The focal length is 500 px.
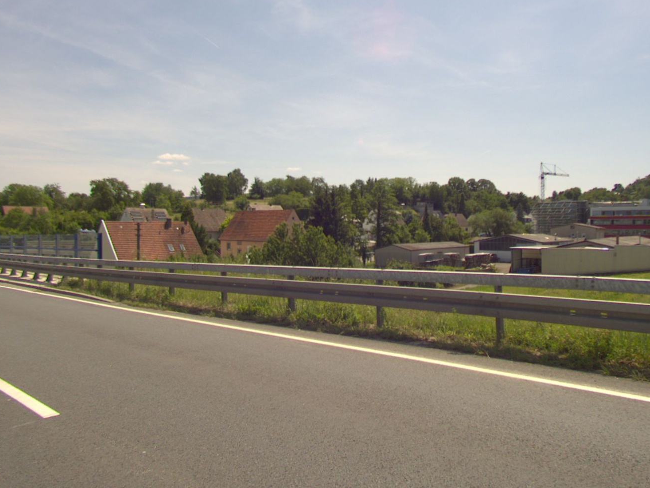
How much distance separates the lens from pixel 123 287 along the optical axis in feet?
44.5

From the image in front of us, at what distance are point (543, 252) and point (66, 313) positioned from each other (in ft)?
246

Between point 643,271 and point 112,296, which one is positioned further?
point 643,271

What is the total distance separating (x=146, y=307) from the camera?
11144 millimetres

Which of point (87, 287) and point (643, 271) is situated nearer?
point (87, 287)

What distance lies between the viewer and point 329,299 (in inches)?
324

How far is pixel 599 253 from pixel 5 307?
74609 millimetres

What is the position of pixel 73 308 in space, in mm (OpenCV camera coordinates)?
(-5605, 1402, 11250)

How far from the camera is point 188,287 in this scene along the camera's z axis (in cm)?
1082

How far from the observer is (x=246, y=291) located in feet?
31.4

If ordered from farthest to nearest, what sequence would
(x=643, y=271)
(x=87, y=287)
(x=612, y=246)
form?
(x=612, y=246) > (x=643, y=271) > (x=87, y=287)

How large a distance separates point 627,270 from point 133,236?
231 ft

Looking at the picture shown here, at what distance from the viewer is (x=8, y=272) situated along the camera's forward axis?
2170 cm

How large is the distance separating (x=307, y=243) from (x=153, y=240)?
103 ft

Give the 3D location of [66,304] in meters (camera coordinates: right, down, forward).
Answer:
(-6.29, 1.40, 12.28)

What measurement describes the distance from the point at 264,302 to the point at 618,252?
72.2 m

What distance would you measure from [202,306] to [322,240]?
46042mm

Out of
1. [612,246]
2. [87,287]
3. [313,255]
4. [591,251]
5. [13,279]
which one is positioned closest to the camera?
[87,287]

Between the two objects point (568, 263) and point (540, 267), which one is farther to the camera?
point (540, 267)

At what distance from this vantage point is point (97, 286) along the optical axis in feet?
46.8

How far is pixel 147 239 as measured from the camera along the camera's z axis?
75190 mm

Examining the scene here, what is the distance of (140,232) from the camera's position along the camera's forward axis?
247ft

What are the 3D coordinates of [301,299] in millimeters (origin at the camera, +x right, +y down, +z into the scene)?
(-405, 928, 8674)
